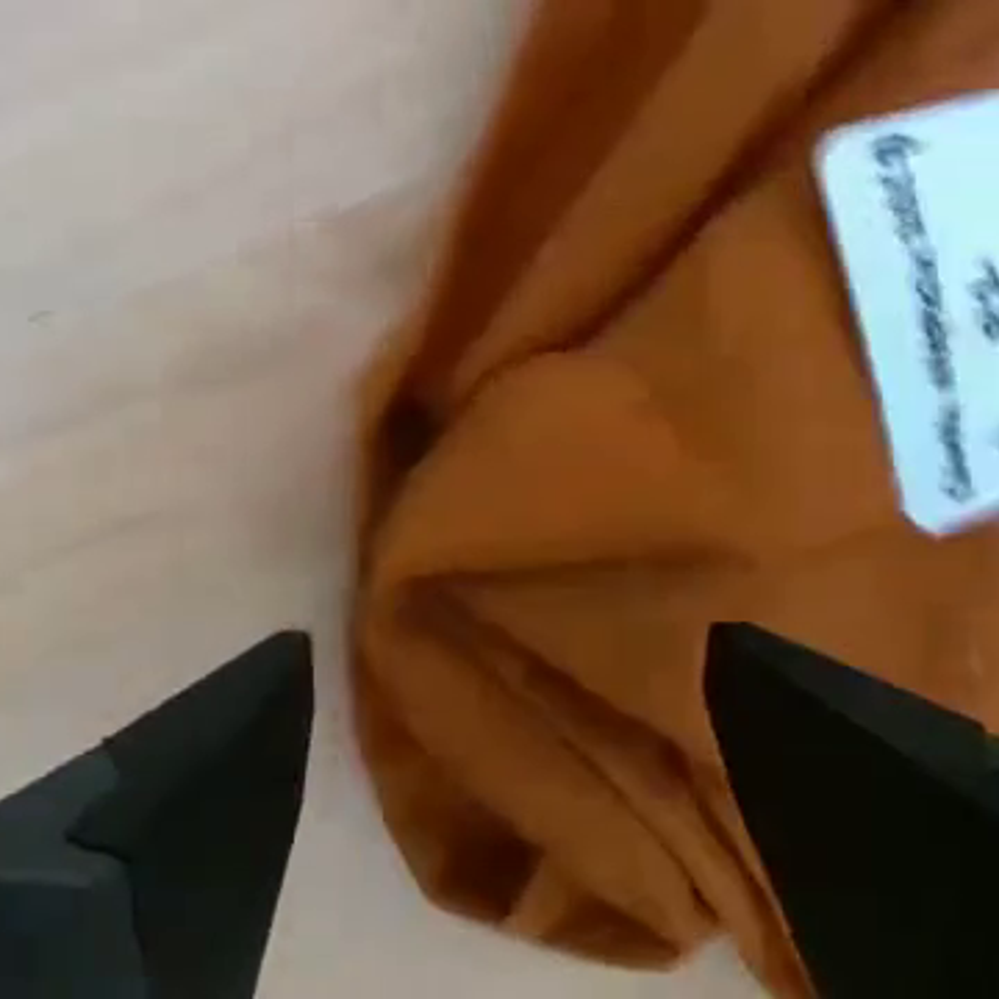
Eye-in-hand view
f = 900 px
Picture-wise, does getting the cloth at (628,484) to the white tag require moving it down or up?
up

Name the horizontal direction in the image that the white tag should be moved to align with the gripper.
left

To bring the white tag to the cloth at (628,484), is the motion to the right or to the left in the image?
left

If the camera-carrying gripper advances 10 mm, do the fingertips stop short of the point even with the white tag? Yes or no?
yes

